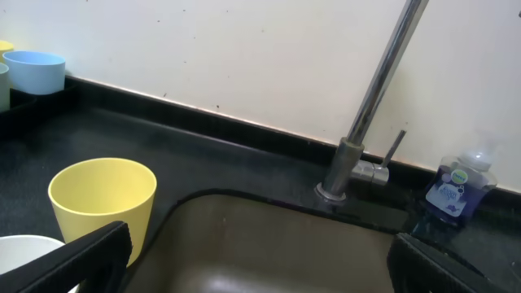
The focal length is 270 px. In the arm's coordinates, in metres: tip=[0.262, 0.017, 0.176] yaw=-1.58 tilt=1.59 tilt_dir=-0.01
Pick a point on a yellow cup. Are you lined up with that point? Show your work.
Yellow cup: pixel (102, 190)
Where the gripper would land if it went straight down: below the picture
Offset right in the picture ≈ -0.138 m
Offset up in the picture ≈ 0.140 m
Picture right, in the arm's axes = (cos(yaw), sin(yaw)) = (cos(-1.58), sin(-1.58)) = (-0.009, -1.000)
Picture up, in the arm's axes = (-sin(yaw), cos(yaw)) = (1.000, -0.009)
Move = offset right * picture right + offset up * picture up = -0.138 * (-0.009, -1.000) + 0.140 * (1.000, -0.009) = (0.141, 0.137) m
Goal = tip + move = (0.262, 0.017) + (0.141, 0.137) = (0.403, 0.154) m
Distance to move = sqrt(0.141^2 + 0.137^2) = 0.197 m
Lined up (within 0.02 m)? 0.197 >= 0.02, so no
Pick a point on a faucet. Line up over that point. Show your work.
Faucet: pixel (348, 168)
Where the gripper would land if it went straight down: below the picture
Offset right in the picture ≈ 0.147 m
Offset up in the picture ≈ 0.258 m
Picture right, in the arm's axes = (cos(yaw), sin(yaw)) = (cos(-1.58), sin(-1.58)) = (-0.009, -1.000)
Picture up, in the arm's axes = (-sin(yaw), cos(yaw)) = (1.000, -0.009)
Move = offset right * picture right + offset up * picture up = 0.147 * (-0.009, -1.000) + 0.258 * (1.000, -0.009) = (0.257, -0.149) m
Goal = tip + move = (0.262, 0.017) + (0.257, -0.149) = (0.519, -0.132) m
Distance to move = sqrt(0.257^2 + (-0.149)^2) = 0.297 m
Lined up before moving (within 0.02 m)? 0.297 >= 0.02, so no
